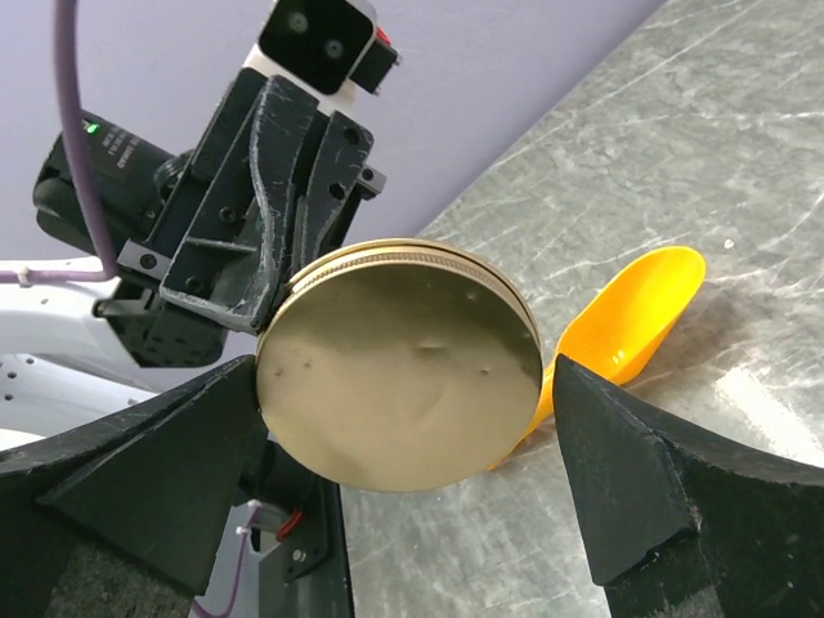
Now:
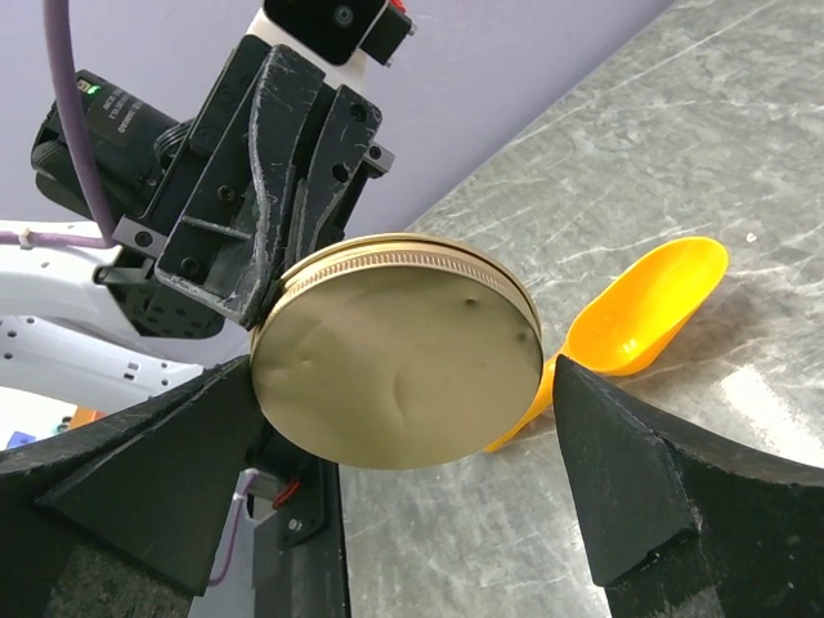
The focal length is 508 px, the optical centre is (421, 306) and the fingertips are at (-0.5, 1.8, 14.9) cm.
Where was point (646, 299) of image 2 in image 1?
[631, 309]
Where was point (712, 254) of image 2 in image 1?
[691, 262]
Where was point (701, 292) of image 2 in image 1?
[682, 300]
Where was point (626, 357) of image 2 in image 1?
[615, 367]
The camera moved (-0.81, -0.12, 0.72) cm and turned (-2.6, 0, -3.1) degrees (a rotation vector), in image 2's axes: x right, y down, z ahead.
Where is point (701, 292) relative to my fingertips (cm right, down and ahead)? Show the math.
Match in image 1: (682, 300)
Lens distortion: small
Corrected for the turn = (682, 300) rotated by (2.6, 0, 3.1) degrees = (683, 291)
Parallax in x = 683 - 701 = -18 px
Pixels from centre = 683 - 421 = 262 px
Depth = (focal length × move right - pixels from centre × move ahead) / parallax = (508 × (-0.81) - 262 × 0.72) / (-18) = (-411.48 - 188.64) / (-18) = -600.12 / (-18) = 33.3 cm
Right of the camera = (x - centre x) × depth / focal length = (701 - 421) × 33.3 / 508 = 18.4 cm
Down from the camera = (y - centre y) × depth / focal length = (292 - 306) × 33.3 / 508 = -0.9 cm
From the fingertips = (right, down, depth) - fingertips = (18.4, -0.9, 33.3) - (-0.5, 1.8, 14.9) = (18.9, -2.7, 18.4) cm
If I closed now, would that point be between the fingertips? no
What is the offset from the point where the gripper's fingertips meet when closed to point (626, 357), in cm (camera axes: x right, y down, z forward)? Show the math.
Match in image 1: (615, 367)
Lens distortion: small
Corrected for the turn = (615, 367) rotated by (2.6, 0, 3.1) degrees = (611, 354)
Parallax in x = 611 - 626 = -15 px
Pixels from centre = 611 - 421 = 190 px
Depth = (focal length × move right - pixels from centre × move ahead) / parallax = (508 × (-0.81) - 190 × 0.72) / (-15) = (-411.48 - 136.8) / (-15) = -548.28 / (-15) = 36.6 cm
Right of the camera = (x - centre x) × depth / focal length = (626 - 421) × 36.6 / 508 = 14.8 cm
Down from the camera = (y - centre y) × depth / focal length = (357 - 306) × 36.6 / 508 = 3.7 cm
From the fingertips = (right, down, depth) - fingertips = (14.8, 3.7, 36.6) - (-0.5, 1.8, 14.9) = (15.3, 1.9, 21.7) cm
If I closed now, would that point be between the fingertips? no
